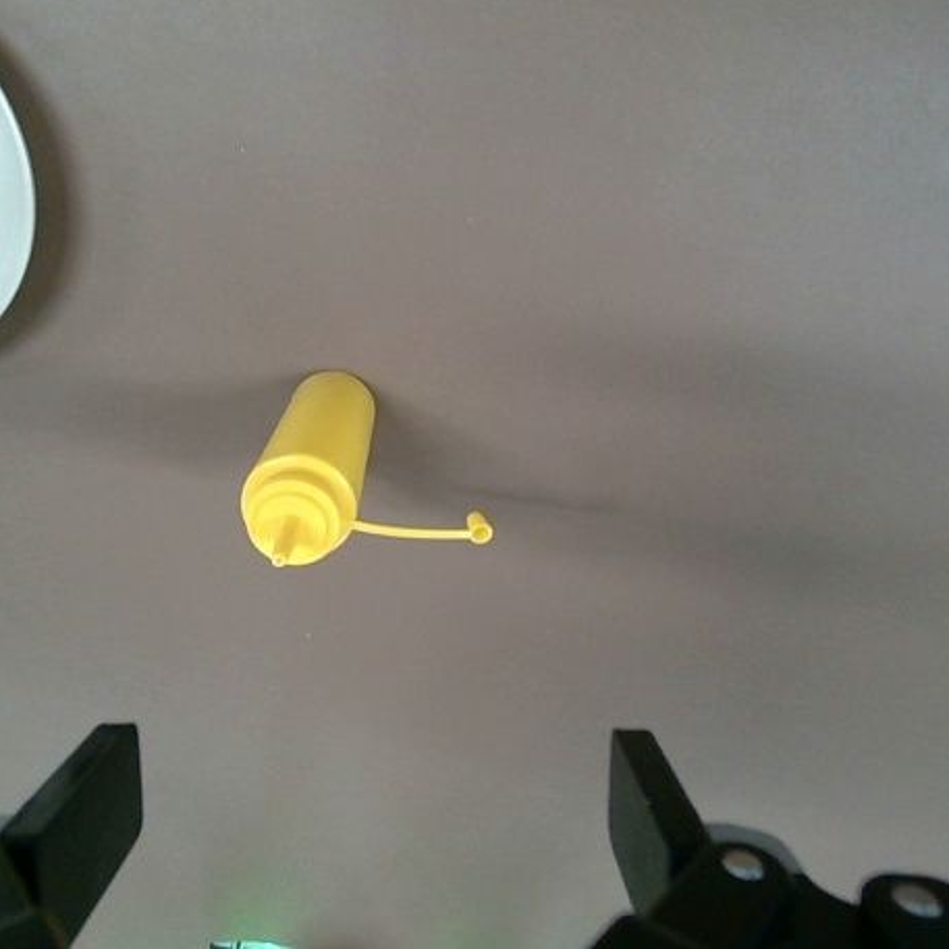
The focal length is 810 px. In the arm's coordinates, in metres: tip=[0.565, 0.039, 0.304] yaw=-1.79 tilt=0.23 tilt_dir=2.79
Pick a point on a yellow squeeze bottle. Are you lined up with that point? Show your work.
Yellow squeeze bottle: at (308, 480)
Going straight down, the gripper lands at: (426, 378)
Offset right in the image ≈ -0.043 m
Offset up in the image ≈ -0.005 m
Image right, in the arm's axes = (cos(yaw), sin(yaw)) = (cos(-1.79), sin(-1.79)) = (-0.217, -0.976)
Image up, in the arm's axes = (-sin(yaw), cos(yaw)) = (0.976, -0.217)
Move = offset right × image right + offset up × image up = -0.043 × (-0.217, -0.976) + (-0.005) × (0.976, -0.217) = (0.004, 0.043) m
New position = tip + move = (0.565, 0.039) + (0.004, 0.043) = (0.569, 0.082) m
Length of the move = √(0.004² + 0.043²) = 0.043 m
Lined up (within 0.02 m)? 0.043 ≥ 0.02, so no
